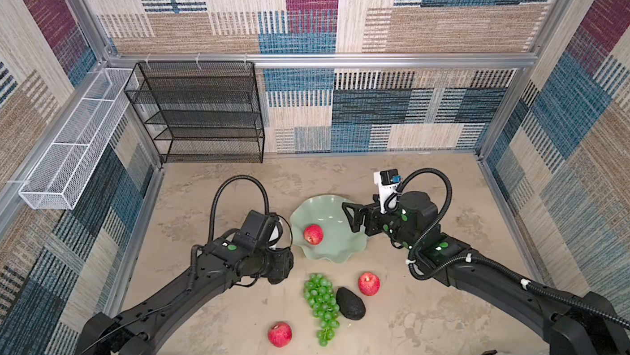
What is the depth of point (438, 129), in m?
1.209
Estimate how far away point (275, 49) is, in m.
0.964
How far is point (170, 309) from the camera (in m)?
0.474
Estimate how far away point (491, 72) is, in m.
1.031
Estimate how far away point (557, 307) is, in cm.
45.8
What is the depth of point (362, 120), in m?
1.171
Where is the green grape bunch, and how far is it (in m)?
(320, 295), 0.868 m
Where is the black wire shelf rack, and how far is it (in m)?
(195, 112), 1.129 m
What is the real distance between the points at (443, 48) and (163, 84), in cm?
83.5
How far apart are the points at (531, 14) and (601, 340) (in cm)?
81.8
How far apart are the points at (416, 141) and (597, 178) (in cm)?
55.3
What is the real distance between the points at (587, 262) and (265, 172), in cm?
93.1
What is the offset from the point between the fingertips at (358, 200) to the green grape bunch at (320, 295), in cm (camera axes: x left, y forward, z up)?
9.2, 3.3, -24.4
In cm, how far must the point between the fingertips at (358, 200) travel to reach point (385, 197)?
11.4
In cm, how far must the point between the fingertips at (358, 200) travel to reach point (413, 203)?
21.1
